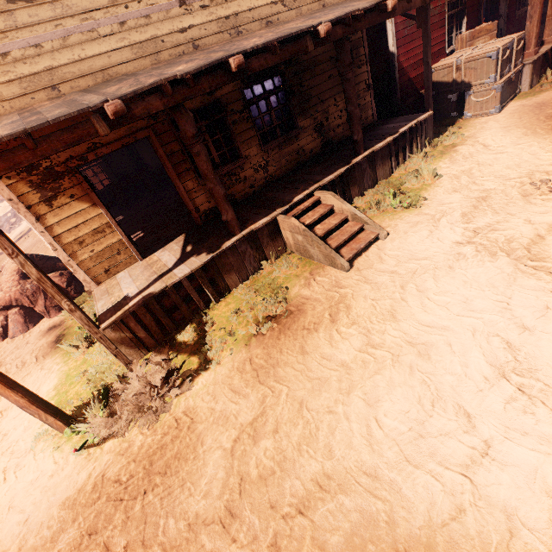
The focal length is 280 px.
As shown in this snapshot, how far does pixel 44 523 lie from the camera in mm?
3352

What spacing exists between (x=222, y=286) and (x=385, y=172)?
5.60 m

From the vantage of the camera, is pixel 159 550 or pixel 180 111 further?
pixel 180 111

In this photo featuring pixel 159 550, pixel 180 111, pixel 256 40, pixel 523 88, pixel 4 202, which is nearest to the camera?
pixel 159 550

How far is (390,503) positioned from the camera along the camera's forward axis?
2420 millimetres

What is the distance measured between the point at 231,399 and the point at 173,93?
4.54 meters

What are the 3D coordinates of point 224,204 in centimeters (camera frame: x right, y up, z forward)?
(-99, 137, 532)

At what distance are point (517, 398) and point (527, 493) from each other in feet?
2.72

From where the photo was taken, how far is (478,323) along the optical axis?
3447 millimetres

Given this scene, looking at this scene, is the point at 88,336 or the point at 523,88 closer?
the point at 88,336

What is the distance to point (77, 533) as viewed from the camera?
3119mm

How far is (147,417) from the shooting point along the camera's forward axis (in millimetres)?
3748

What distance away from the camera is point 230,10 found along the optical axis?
19.8ft

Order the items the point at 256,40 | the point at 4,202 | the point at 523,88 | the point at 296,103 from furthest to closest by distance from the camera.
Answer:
the point at 4,202
the point at 523,88
the point at 296,103
the point at 256,40

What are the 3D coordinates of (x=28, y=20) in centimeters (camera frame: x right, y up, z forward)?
(-399, 412, 445)

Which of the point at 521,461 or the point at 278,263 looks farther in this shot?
the point at 278,263

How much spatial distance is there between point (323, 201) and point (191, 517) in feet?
18.8

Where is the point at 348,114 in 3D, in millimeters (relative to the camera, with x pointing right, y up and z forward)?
(1723, 3868, 6602)

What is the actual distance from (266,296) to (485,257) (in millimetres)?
3659

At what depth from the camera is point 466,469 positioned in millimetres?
2422

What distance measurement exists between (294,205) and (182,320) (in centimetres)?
344

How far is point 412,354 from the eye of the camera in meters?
3.42

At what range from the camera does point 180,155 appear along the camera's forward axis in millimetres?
6312
